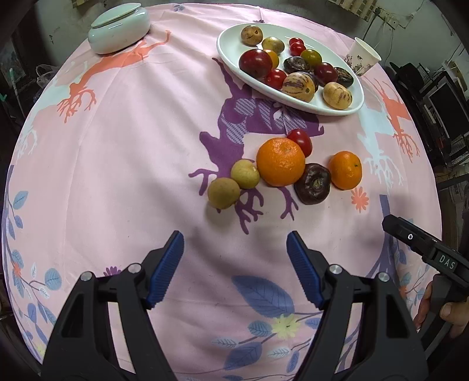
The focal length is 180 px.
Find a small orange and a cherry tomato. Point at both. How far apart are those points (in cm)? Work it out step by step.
Small orange: pixel (345, 170), depth ~ 16.8 cm
Cherry tomato: pixel (300, 141), depth ~ 17.5 cm
Difference in the image plane ~ 6.0 cm
Depth difference = 17.5 - 16.8 = 0.7 cm
Total distance = sqrt(difference in the image plane**2 + depth difference**2) = sqrt(6.0**2 + 0.7**2) = 6.0 cm
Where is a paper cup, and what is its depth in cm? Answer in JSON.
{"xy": [362, 57], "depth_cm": 22.3}
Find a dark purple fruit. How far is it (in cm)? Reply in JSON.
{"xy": [313, 183], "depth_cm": 16.8}
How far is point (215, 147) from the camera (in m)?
0.184
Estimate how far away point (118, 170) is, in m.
0.162
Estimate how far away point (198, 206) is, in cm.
16.5
